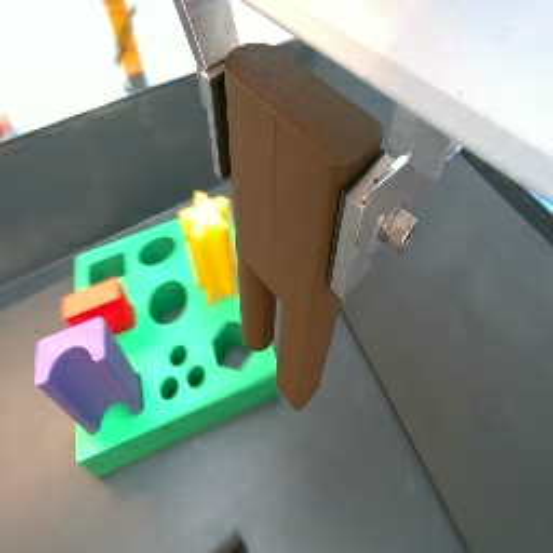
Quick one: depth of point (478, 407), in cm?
34.6 cm.
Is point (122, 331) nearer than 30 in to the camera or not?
Yes.
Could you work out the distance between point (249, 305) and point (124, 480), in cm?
29.3 cm.
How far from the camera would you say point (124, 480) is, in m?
0.389 m.
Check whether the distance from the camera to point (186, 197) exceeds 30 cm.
Yes.
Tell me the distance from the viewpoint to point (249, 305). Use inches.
8.1 in.
